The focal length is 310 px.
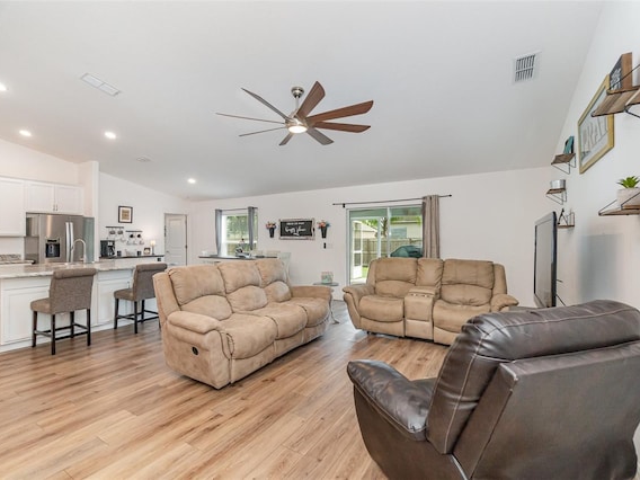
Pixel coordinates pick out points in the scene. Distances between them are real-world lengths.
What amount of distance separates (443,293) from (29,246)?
24.2 ft

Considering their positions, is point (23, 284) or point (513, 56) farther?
point (23, 284)

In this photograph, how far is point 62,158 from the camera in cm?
646

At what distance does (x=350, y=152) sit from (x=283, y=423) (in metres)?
4.14

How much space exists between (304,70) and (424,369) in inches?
130

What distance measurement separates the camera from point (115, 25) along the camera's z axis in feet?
9.32

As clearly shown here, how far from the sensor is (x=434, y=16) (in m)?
2.52

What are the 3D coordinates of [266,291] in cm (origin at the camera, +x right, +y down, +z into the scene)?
(-70, 66, 403)

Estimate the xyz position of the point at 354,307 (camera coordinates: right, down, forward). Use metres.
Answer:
(0.47, 0.92, 4.31)

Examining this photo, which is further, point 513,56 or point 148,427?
point 513,56

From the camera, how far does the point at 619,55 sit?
215 cm

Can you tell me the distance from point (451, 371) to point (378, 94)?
10.8 feet

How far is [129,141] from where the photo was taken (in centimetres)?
538

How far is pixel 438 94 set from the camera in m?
3.51

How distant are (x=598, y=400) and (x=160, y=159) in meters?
6.83

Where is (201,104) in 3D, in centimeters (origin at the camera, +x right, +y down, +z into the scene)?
(-156, -178, 407)

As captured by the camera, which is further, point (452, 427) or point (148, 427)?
point (148, 427)

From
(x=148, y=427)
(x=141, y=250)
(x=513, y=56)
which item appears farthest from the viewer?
(x=141, y=250)

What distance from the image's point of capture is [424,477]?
4.28ft

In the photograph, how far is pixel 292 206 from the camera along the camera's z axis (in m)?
7.62

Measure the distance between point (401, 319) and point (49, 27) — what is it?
4890 millimetres

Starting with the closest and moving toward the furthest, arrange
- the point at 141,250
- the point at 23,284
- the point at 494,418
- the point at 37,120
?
the point at 494,418 < the point at 23,284 < the point at 37,120 < the point at 141,250

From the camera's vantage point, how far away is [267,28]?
2.73m
